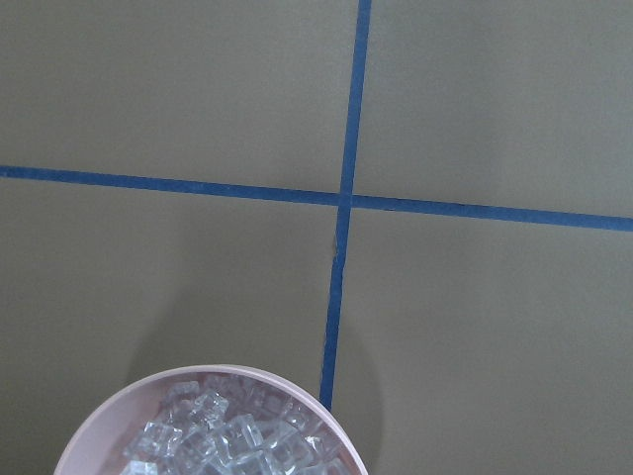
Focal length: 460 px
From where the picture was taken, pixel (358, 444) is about 35.2 centimetres away.
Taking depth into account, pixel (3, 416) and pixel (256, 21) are 38.9 centimetres apart.
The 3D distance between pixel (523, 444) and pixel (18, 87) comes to 50.5 centimetres.
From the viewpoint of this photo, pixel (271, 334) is 36.3 centimetres away.
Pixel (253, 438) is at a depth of 29.8 centimetres.
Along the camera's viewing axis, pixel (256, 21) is 37.9 centimetres out.
